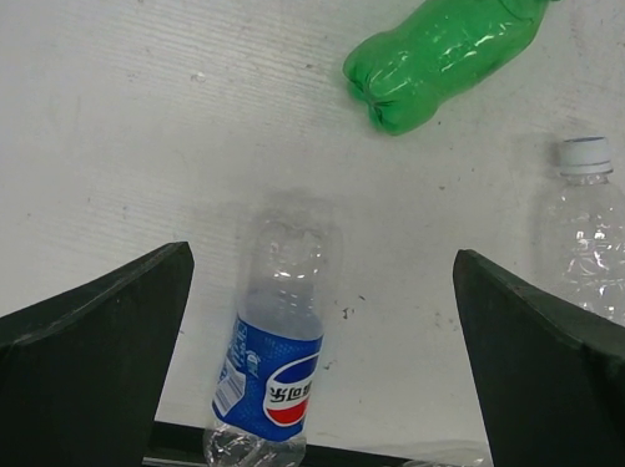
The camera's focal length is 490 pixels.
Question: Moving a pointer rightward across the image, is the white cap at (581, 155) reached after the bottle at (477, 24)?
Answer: Yes

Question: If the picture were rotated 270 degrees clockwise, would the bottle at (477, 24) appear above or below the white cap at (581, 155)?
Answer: Below

